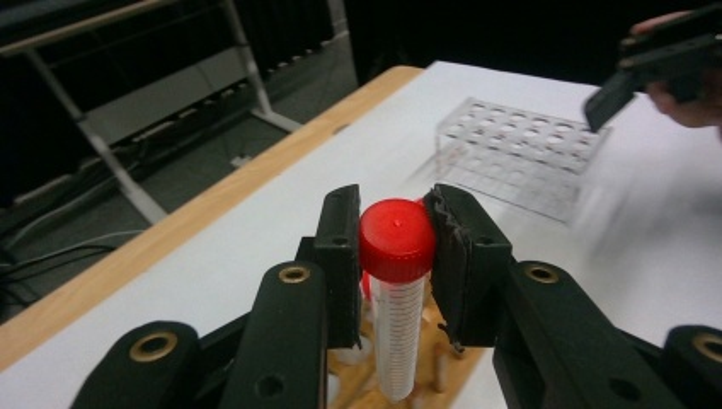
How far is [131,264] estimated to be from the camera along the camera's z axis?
45.0 cm

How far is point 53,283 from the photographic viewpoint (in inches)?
51.54

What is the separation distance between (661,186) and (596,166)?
6.4cm

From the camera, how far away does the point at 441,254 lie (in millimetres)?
90

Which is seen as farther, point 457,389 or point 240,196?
point 240,196

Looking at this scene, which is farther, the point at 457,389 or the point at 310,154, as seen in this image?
the point at 310,154

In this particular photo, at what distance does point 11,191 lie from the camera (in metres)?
1.67

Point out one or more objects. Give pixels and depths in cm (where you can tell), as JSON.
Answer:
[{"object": "clear rack", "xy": [518, 154]}, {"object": "red-capped tube", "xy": [395, 288], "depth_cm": 9.8}]

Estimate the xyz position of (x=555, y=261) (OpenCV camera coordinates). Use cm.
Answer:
(18.0, 5.2, 34.1)

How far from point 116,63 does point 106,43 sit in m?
0.09

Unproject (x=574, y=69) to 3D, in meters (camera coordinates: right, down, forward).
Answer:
(0.545, -0.347, 0.937)

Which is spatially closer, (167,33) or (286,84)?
(167,33)

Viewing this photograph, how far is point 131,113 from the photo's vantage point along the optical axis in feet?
5.04

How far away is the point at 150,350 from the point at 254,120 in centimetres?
202.8

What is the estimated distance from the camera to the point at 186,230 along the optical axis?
0.48 meters

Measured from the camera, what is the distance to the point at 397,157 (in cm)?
49.8

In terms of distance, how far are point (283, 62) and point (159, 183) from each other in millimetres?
1162

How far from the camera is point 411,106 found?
0.59 metres
